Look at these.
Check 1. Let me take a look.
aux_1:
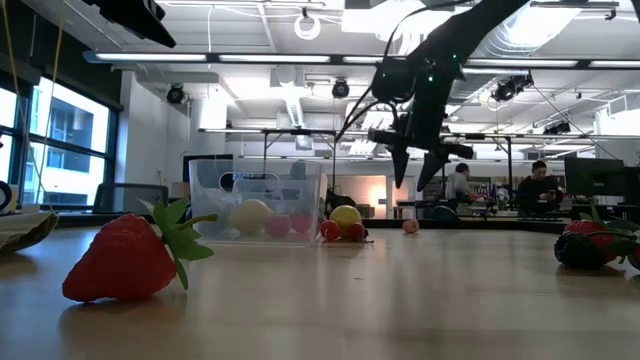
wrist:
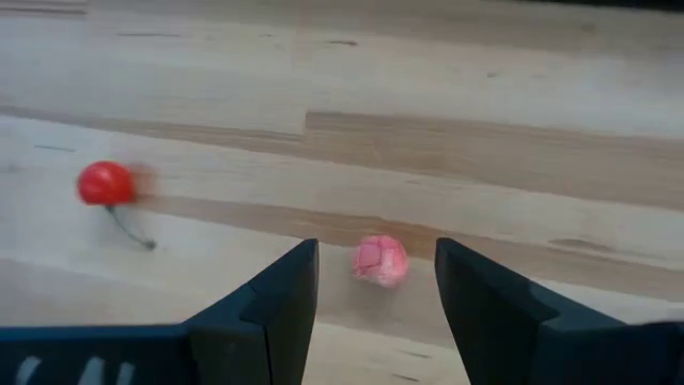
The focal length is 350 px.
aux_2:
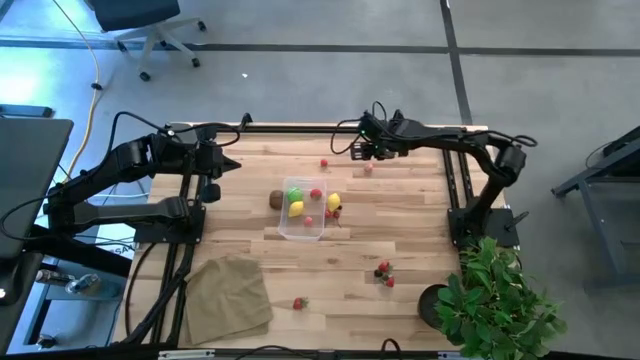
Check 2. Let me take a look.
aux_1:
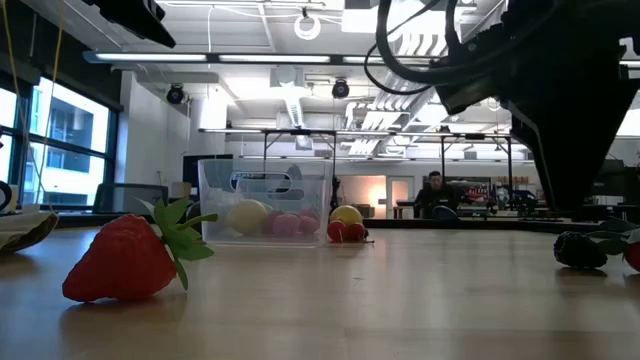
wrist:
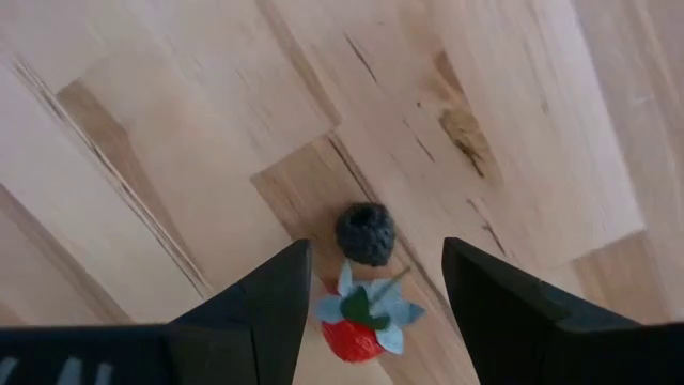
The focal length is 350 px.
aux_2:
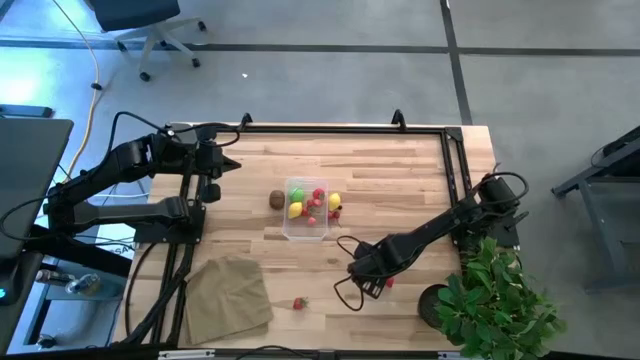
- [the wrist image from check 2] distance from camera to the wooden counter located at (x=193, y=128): 13.2 cm
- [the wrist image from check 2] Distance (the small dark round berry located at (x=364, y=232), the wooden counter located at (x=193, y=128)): 7.6 cm
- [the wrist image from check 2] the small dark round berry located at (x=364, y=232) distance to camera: 12.8 cm
